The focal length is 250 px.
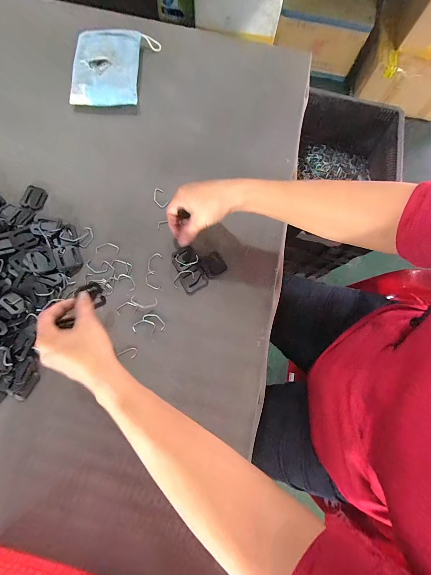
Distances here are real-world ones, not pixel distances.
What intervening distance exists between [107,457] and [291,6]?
1.895 metres

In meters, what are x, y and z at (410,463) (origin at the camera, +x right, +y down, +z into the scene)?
(0.144, 0.130, 0.184)

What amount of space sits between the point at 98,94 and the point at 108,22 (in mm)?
209

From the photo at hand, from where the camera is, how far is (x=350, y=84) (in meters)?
1.396

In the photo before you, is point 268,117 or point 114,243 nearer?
point 114,243

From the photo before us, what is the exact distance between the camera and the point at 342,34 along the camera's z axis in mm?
1186

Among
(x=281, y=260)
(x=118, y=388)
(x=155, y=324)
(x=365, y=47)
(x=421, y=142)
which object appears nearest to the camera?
(x=118, y=388)

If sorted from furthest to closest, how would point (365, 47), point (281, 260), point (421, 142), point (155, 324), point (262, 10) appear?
point (421, 142) > point (365, 47) > point (262, 10) > point (281, 260) > point (155, 324)

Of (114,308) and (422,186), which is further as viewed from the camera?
(114,308)

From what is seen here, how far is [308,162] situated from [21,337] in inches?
27.28

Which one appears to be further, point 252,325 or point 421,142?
point 421,142

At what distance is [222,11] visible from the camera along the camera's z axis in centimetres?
109.6

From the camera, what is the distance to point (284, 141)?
565 mm

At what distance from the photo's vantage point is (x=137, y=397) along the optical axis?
9.78 inches

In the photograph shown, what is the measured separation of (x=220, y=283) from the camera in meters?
0.393

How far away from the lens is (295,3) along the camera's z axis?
1212 mm

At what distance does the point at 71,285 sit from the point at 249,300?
0.273 m

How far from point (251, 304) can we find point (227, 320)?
0.150 ft

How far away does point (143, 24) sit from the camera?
51.8 centimetres

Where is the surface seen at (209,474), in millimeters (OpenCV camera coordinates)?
(-5, 166, 222)

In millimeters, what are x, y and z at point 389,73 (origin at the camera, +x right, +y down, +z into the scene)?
(822, -1007, 1177)

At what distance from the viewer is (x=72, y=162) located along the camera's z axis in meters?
0.452

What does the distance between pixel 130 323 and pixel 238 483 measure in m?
0.241
